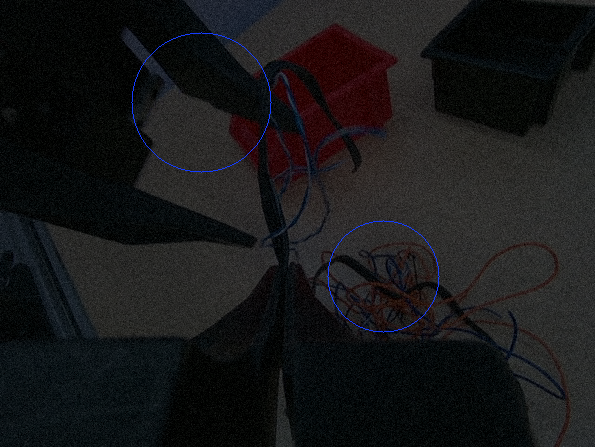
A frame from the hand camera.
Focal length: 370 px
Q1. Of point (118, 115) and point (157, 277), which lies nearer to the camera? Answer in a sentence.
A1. The closer one is point (118, 115).

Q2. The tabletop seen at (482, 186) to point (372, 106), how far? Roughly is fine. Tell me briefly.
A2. Best guess: 140 mm.

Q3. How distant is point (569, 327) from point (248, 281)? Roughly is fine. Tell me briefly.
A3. Around 270 mm, point to point.

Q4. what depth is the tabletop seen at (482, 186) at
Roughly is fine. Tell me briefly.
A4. Somewhere near 347 mm.

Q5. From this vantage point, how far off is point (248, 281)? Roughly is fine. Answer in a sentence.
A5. Its depth is about 370 mm.

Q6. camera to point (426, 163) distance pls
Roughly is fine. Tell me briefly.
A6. Depth: 382 mm.

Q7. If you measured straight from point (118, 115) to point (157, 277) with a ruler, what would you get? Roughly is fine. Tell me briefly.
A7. Just about 266 mm.

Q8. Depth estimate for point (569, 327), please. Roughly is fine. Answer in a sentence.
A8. It's 263 mm away.

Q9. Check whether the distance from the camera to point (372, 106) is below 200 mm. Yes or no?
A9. No

